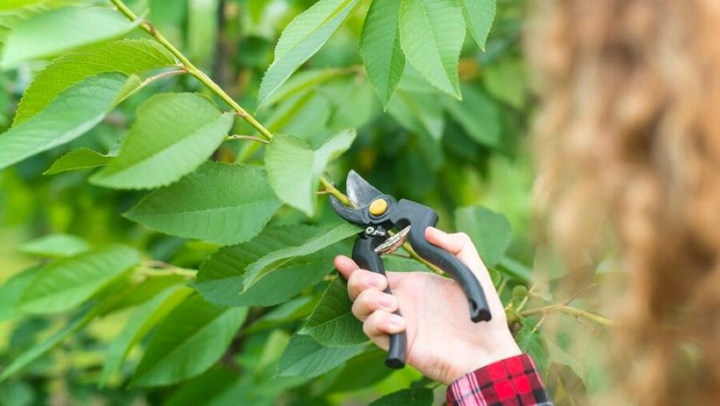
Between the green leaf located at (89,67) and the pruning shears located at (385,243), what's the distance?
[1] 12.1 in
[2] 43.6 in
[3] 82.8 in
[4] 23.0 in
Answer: 1
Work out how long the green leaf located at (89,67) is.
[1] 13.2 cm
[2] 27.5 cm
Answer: 1
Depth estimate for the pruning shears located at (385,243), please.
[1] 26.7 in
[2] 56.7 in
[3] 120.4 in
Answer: 2
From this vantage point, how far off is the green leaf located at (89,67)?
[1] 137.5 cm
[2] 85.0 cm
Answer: 1
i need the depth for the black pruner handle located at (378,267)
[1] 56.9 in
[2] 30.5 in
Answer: 1
